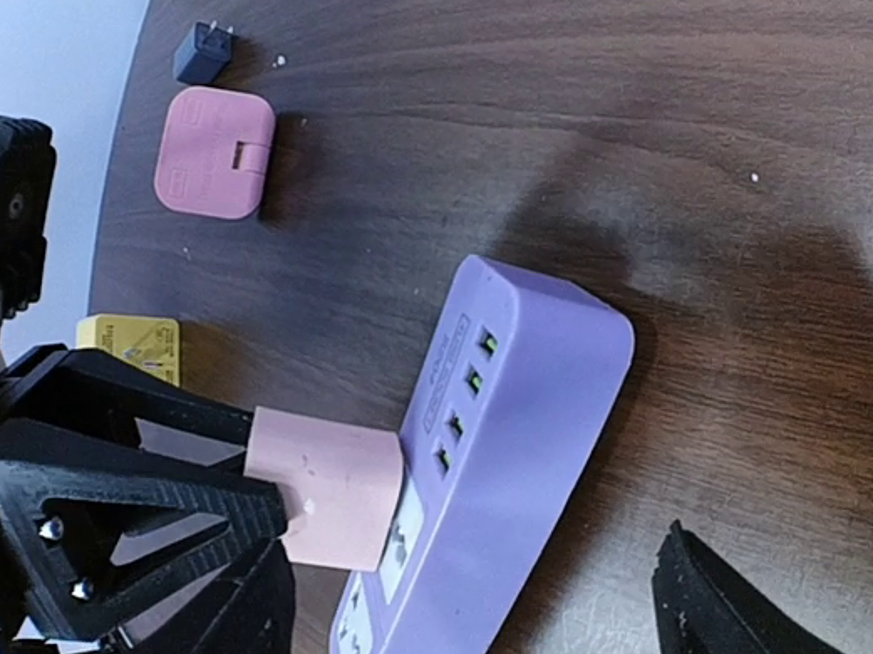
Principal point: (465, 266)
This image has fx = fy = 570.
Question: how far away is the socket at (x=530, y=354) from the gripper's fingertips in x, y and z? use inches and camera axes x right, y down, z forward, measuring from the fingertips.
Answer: (0.5, -1.4, 1.2)

